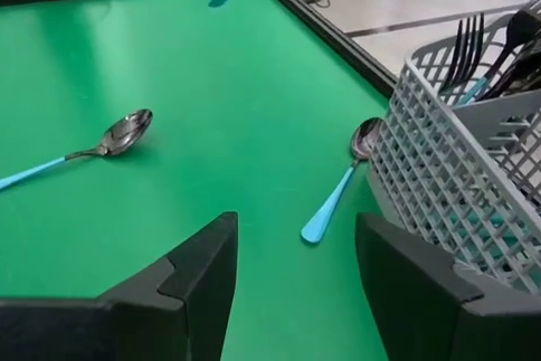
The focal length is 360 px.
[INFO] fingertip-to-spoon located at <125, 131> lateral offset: 0.14 metres to the left
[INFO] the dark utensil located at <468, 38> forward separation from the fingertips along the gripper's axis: 0.15 metres
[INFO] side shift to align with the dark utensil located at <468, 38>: 0.12 metres to the right
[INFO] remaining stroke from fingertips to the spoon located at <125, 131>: 0.24 metres
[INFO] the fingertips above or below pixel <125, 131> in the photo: below
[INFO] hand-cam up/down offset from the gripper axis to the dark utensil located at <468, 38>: 0.05 metres up
